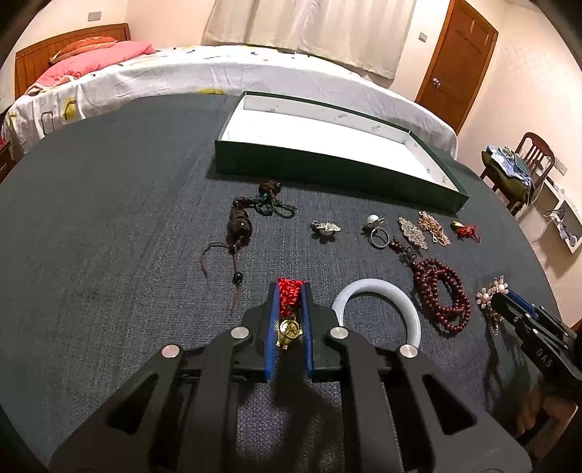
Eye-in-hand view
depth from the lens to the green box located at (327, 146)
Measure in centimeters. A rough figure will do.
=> 29 cm
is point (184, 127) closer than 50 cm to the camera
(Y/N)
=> Y
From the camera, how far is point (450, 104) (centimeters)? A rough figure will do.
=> 168 cm
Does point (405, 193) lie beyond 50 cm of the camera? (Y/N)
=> N
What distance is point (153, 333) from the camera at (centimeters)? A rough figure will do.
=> 10 cm
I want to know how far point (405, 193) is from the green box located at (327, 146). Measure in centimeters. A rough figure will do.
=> 12 cm
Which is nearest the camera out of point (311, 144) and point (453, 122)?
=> point (311, 144)
